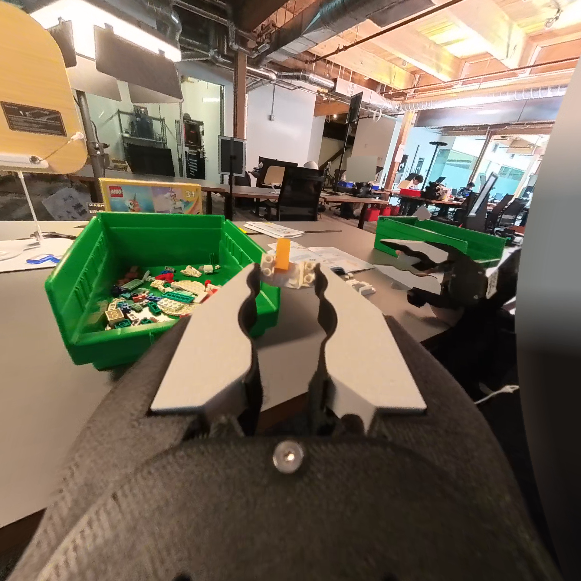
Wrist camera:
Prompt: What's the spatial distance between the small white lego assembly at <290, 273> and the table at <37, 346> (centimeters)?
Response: About 31.4 centimetres

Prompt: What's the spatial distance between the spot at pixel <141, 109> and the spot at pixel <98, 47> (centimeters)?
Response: About 610.3 centimetres

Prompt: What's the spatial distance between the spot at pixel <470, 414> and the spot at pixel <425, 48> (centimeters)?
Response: About 695.2 centimetres

